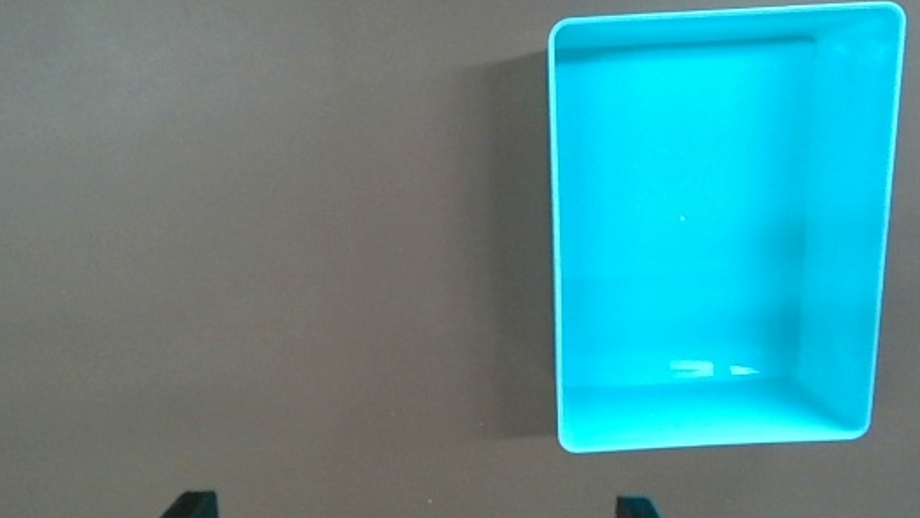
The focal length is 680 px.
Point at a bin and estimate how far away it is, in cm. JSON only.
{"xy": [719, 420], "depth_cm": 55.2}
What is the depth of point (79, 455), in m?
0.639
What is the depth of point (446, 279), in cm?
60.0
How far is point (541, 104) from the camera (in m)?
0.568
